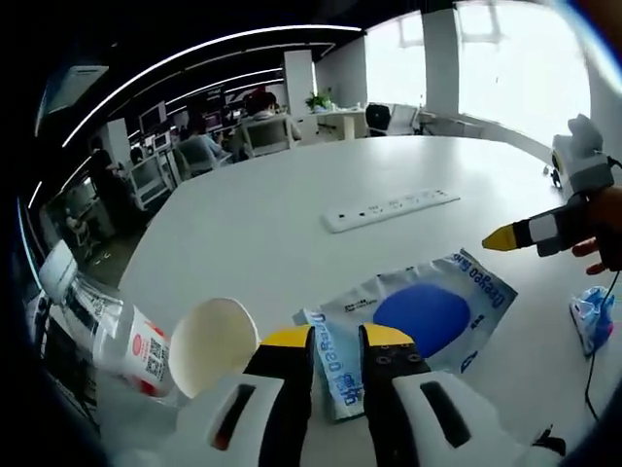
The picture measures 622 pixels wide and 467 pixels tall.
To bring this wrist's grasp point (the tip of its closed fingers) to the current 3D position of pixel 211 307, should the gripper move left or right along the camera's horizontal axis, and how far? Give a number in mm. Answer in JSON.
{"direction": "left", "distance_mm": 80}

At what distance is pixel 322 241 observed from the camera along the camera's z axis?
0.964ft

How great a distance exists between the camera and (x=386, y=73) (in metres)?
2.80

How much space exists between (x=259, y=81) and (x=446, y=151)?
5.63 metres

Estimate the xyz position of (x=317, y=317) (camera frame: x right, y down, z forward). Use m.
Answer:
(-0.012, 0.071, 0.178)

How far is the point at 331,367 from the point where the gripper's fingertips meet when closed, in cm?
5.6

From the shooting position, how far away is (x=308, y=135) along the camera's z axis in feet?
9.05

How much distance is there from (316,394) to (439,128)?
2836 millimetres

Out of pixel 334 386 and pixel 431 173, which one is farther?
pixel 431 173

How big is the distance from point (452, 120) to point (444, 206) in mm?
2282

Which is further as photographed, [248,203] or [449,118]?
[449,118]

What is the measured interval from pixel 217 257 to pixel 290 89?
18.326 ft

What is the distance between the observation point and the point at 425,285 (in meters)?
0.20

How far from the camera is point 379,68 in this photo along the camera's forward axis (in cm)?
287.9

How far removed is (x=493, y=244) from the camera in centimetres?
16.4

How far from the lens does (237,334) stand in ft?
0.35

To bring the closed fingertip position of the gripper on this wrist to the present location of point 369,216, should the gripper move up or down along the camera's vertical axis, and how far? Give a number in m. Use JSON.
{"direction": "up", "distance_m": 0.088}

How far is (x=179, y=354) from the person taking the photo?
9.1 cm

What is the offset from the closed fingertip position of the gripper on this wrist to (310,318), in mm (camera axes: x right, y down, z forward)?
(-15, 19, 48)

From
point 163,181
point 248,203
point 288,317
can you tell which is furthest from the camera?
point 163,181

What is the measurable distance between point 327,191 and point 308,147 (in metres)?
0.45

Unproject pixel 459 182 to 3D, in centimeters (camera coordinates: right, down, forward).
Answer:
(32.8, -14.5, 43.5)

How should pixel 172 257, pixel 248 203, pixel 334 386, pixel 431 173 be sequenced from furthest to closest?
pixel 431 173 > pixel 248 203 > pixel 172 257 > pixel 334 386

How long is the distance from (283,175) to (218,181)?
0.24 metres

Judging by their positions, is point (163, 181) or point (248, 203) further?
point (163, 181)

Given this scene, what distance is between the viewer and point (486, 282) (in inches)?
7.05

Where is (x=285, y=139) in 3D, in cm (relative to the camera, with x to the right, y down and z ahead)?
(-42.7, -94.7, 175.6)
